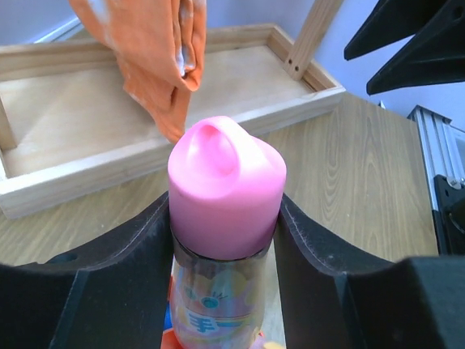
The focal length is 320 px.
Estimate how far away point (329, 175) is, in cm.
52.8
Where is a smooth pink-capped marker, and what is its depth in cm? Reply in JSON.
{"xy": [227, 176], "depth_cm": 10.8}
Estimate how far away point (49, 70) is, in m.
0.475
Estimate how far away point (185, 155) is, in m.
0.114
